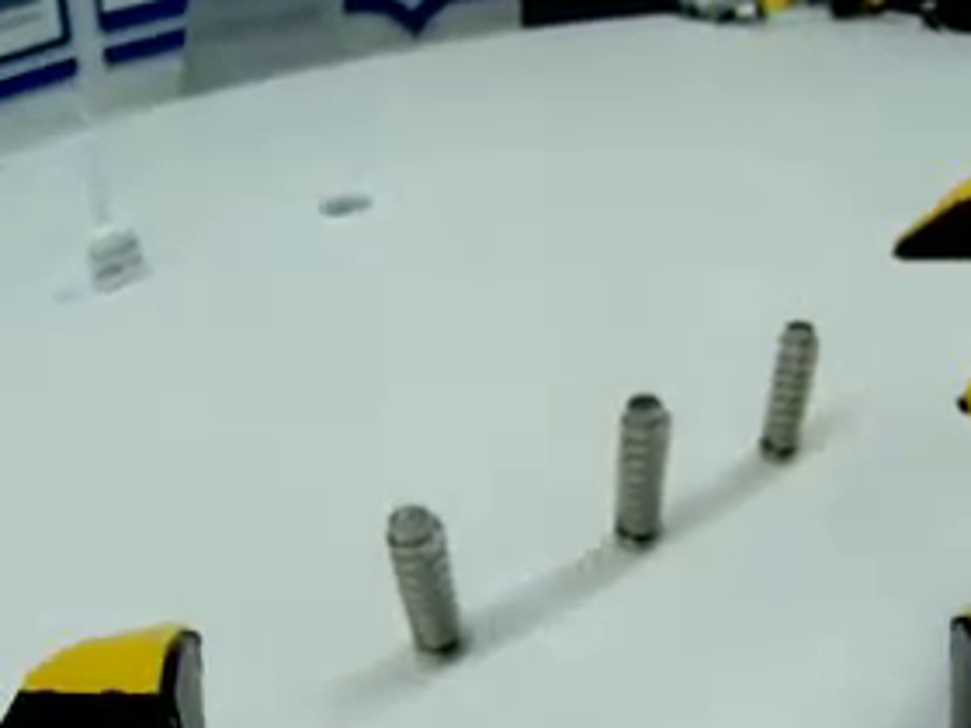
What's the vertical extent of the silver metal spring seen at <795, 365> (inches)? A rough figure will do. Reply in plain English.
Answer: I'd say 2 inches.
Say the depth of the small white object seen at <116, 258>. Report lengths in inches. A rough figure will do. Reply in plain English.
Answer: I'd say 16 inches.
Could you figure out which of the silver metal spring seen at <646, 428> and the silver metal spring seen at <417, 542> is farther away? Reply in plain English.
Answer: Probably the silver metal spring seen at <646, 428>.
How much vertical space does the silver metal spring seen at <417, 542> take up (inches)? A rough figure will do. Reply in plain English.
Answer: It stands 2 inches high.
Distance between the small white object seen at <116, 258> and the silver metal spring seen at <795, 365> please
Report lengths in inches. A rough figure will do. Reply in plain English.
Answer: They're about 16 inches apart.
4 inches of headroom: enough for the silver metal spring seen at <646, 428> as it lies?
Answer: yes
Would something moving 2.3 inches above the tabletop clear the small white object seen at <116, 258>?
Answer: yes
